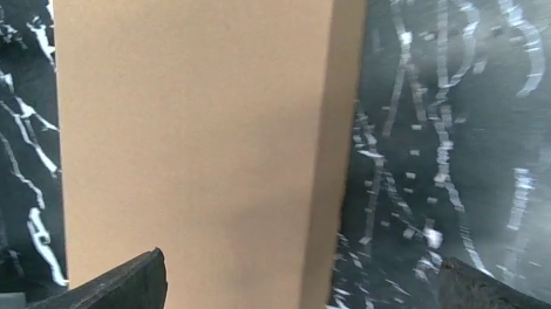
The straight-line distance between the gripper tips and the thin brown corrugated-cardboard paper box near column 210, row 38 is ten centimetres.
